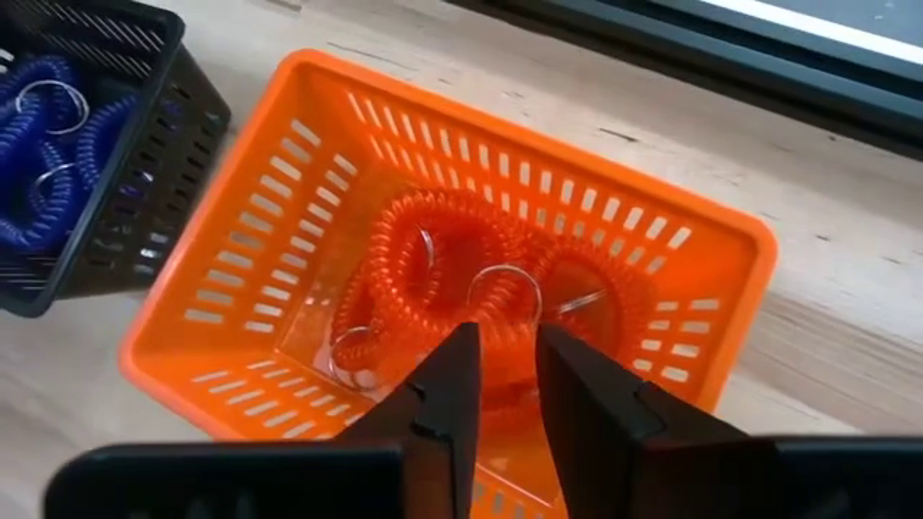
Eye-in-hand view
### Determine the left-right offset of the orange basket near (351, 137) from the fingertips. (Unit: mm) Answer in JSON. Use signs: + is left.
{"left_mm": 55}

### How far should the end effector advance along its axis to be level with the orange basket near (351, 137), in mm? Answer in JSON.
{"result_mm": 88}

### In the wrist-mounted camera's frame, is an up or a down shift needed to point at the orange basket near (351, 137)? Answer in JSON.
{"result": "up"}

